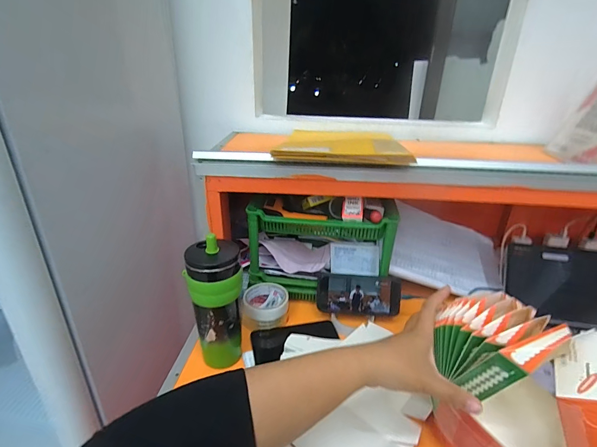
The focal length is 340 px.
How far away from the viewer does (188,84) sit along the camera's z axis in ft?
2.75

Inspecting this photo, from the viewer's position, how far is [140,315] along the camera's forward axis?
84.9cm

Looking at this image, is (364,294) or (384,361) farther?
(364,294)

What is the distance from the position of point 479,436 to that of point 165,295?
780 millimetres

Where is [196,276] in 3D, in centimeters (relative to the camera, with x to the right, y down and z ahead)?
(-15.4, 8.0, 50.8)

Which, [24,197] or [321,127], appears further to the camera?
[321,127]

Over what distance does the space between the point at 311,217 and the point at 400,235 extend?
25.3 cm

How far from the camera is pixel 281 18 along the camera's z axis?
1.00 metres

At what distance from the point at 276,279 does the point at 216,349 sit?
19.8 centimetres

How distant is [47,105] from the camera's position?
0.51 m

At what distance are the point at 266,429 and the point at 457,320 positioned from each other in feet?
0.83

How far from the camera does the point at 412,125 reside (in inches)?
34.32

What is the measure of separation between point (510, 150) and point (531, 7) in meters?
0.30

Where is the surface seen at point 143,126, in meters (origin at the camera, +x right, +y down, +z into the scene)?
(-0.348, -0.218, 0.755)

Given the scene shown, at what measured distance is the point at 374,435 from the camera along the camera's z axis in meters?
0.46

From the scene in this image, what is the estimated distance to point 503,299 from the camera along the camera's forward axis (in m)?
0.41

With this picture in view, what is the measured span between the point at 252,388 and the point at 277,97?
95.9 cm

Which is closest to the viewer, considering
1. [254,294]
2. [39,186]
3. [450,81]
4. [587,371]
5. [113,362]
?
[587,371]

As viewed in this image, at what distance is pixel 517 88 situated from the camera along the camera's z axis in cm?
79.3

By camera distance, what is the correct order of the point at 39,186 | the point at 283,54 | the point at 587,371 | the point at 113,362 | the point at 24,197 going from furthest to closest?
1. the point at 283,54
2. the point at 113,362
3. the point at 39,186
4. the point at 24,197
5. the point at 587,371

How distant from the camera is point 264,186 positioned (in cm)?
61.8

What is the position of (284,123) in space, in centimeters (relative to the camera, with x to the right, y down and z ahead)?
(-3.7, -26.3, 88.9)
